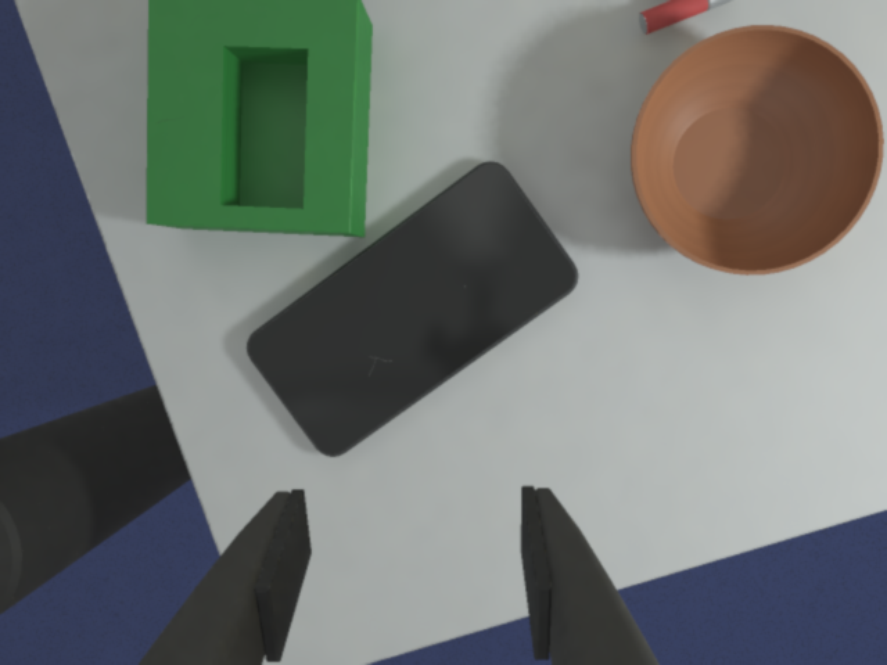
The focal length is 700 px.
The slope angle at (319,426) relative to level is 0 deg.
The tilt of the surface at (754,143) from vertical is 90 deg.
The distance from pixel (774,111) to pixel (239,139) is 0.253 m.
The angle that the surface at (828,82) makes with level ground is 63 deg.
